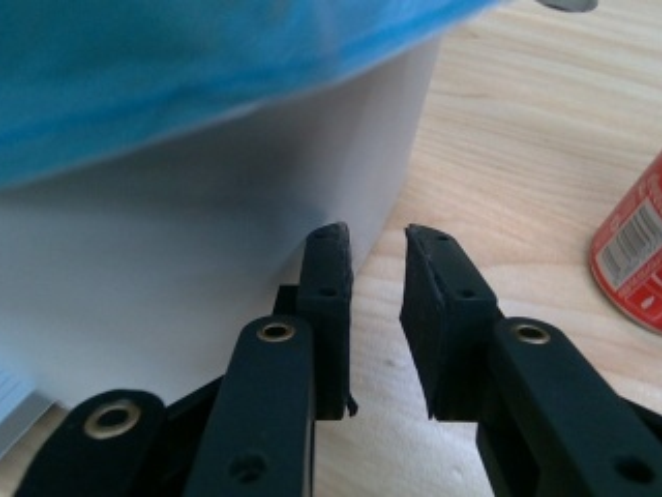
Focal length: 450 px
depth at point <547, 88>:
9.8 inches.
proximity winner point <414, 454> vs point <640, 112>:
Point <414, 454>.
camera range gap point <460, 40> over point <464, 442>:
5.5 inches.
farther from lens, point <644, 90> or point <375, 247>:
Point <644, 90>.
measured distance point <460, 40> to point <414, 454>:
9.6 inches.
